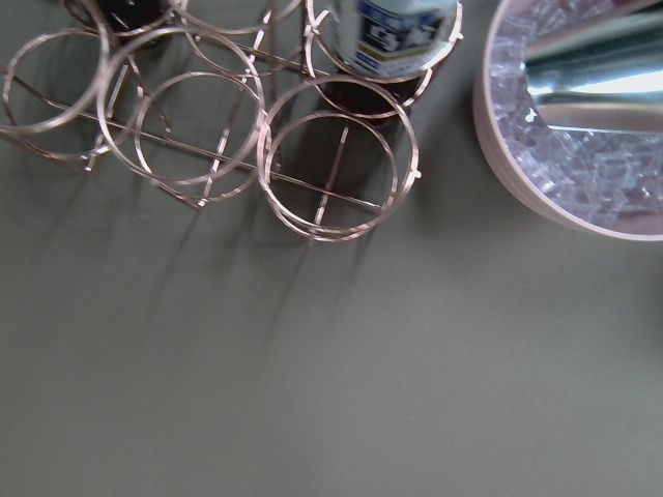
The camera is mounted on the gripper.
Query: please estimate depth for the surface at (92, 221)
Measure in centimeters.
Result: around 36.4 cm
Query: Does the gap between the lens and the surface at (548, 388) exceed 49 cm? Write 1 for yes and 0 for no.
Result: 0
Query: how far is the surface at (607, 478) from the surface at (372, 172) in real life
Measure in centimeters.
Result: around 30.6 cm
